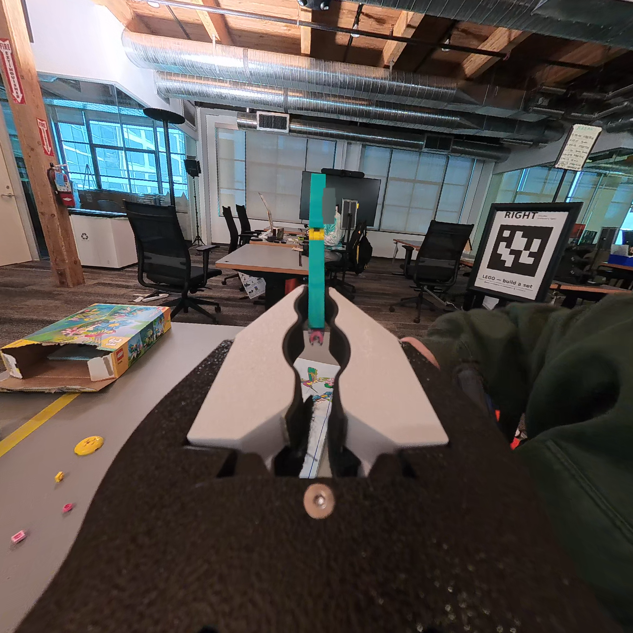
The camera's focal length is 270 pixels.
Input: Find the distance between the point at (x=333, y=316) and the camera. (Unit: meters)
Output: 0.117 m
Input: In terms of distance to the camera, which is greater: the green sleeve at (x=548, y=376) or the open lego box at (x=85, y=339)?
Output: the open lego box
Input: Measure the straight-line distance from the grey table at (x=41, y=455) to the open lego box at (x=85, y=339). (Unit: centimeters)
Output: 24.0 cm
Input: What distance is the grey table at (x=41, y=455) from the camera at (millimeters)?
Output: 358 mm
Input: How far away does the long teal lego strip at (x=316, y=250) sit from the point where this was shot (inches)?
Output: 5.4 in
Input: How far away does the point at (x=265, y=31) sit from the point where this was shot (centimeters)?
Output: 389.4 cm
